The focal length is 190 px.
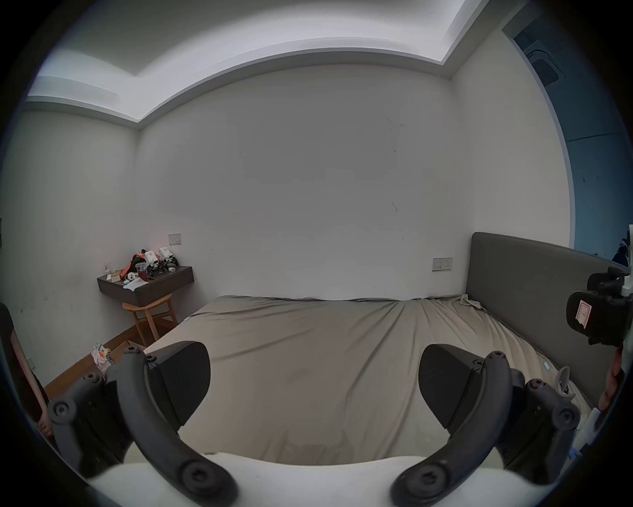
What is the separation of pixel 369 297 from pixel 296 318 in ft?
1.79

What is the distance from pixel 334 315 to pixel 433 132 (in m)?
1.46

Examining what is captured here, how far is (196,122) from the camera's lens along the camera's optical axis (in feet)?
3.76

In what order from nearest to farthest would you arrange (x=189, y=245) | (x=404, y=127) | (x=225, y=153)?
(x=404, y=127) → (x=225, y=153) → (x=189, y=245)

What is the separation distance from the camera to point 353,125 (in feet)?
3.50

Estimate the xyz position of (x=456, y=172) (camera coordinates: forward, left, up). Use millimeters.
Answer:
(1038, -1025, 601)

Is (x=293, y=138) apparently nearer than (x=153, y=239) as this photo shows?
Yes

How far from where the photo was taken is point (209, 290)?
1413mm

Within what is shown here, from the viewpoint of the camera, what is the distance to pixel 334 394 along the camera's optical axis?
521 mm

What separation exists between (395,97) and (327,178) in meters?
0.85

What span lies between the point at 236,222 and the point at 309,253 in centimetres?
58.5

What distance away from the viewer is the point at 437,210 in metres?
1.11

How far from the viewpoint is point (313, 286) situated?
1306 millimetres

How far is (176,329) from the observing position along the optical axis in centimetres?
84.1

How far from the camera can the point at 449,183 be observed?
1.06m

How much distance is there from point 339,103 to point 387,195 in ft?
2.47

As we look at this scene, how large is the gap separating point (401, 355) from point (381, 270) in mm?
647

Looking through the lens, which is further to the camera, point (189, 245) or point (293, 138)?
point (189, 245)

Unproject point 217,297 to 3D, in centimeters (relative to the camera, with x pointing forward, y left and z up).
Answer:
(140.3, 83.0, -35.9)

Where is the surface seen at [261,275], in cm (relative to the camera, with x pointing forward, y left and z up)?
(133.3, 40.7, -15.3)

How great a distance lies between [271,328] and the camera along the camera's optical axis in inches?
37.37

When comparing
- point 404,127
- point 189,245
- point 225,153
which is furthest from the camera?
point 189,245

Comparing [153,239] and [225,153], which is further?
[153,239]
